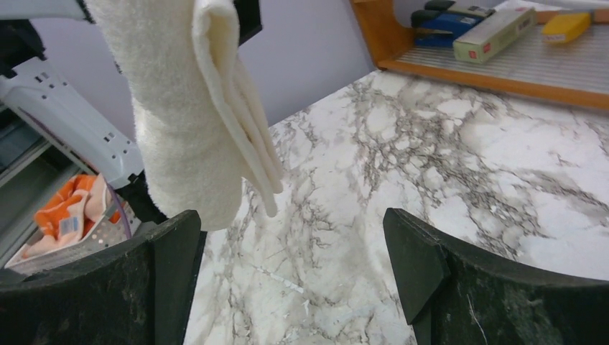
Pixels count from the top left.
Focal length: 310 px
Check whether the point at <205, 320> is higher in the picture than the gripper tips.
no
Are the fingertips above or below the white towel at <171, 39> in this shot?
below
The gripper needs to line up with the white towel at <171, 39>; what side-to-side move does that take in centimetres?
left: 4.1
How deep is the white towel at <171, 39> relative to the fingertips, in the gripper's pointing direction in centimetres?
2.7
